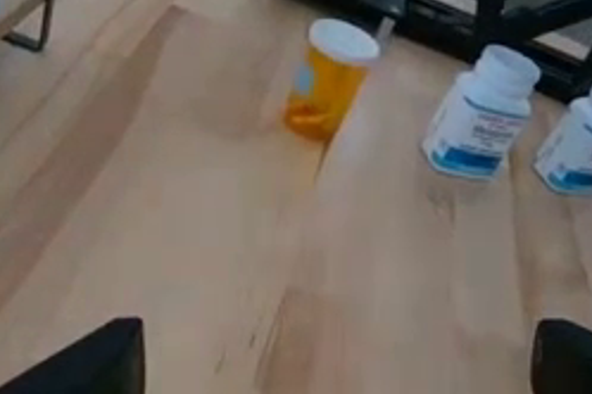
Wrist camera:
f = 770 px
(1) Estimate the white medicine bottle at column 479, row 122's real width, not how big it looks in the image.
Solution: about 5.3 centimetres
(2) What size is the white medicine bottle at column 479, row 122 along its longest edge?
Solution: about 9.1 centimetres
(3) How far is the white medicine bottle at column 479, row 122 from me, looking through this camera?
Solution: about 50.5 centimetres
